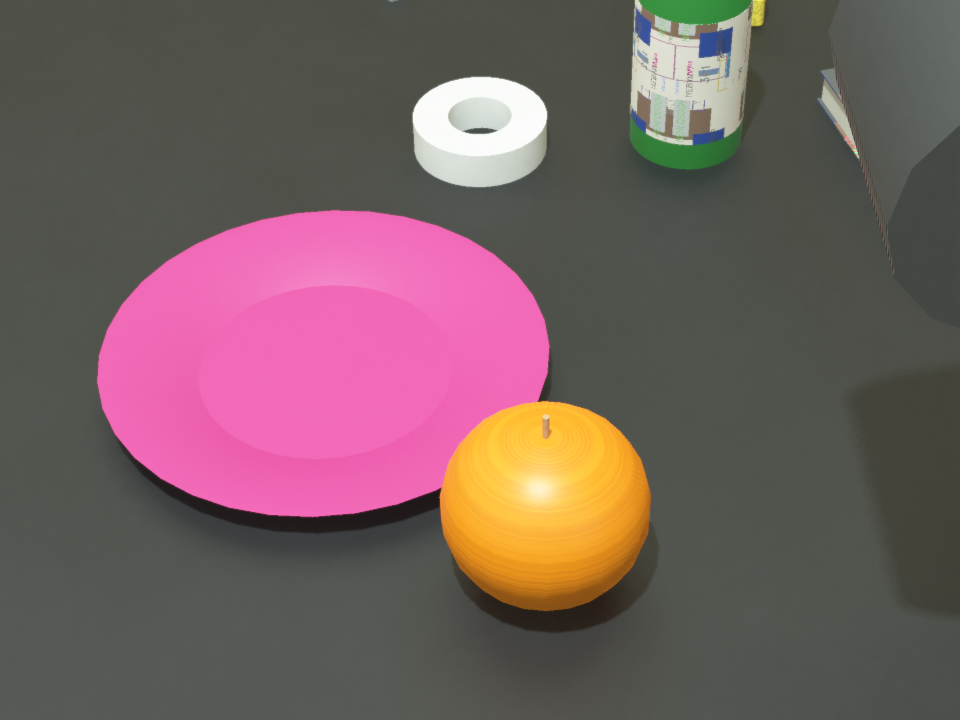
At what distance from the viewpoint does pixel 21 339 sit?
0.887 meters

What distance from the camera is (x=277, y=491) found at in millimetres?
798

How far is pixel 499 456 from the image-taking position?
2.386 ft

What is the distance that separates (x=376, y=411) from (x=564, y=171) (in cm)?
19.3

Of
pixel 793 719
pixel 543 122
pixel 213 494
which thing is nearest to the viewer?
pixel 793 719

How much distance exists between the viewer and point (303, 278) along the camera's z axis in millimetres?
906

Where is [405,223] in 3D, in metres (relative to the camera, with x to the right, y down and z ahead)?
(-0.035, -0.064, 0.921)

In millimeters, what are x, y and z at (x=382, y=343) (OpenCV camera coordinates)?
(-43, -7, 875)

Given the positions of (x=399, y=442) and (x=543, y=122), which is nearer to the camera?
(x=399, y=442)

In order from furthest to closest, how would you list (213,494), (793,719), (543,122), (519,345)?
(543,122) > (519,345) > (213,494) > (793,719)

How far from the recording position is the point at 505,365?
85.2 centimetres

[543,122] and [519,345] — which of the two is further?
[543,122]

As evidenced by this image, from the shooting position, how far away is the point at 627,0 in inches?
42.71

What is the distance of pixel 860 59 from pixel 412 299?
33.4 centimetres

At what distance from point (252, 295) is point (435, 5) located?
26.2 centimetres

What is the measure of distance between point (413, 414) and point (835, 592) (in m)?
0.195

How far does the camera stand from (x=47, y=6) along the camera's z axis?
1091 millimetres

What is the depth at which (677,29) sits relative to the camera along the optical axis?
3.011ft

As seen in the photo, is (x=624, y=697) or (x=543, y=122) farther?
(x=543, y=122)

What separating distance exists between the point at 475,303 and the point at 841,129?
233 mm

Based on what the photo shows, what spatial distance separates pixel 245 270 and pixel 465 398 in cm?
13.3

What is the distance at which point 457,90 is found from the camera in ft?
3.252

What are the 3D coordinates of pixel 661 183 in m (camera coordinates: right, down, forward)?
(0.089, -0.087, 0.963)
